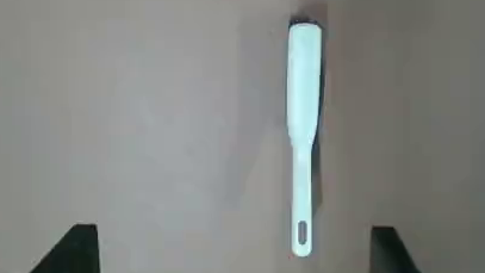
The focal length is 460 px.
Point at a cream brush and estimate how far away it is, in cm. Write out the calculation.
Pixel: (304, 101)
Edge pixels: (298, 255), (306, 22)
Size in the image = √((306 − 298)² + (255 − 22)²) = 233 px
Real size ≈ 27.4 cm
Depth = focal length × real size / size in the image = 460 × 27.4 / 233 = 54.1 cm
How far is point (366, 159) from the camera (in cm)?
61.9
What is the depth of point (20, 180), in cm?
62.5
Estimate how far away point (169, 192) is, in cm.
62.6
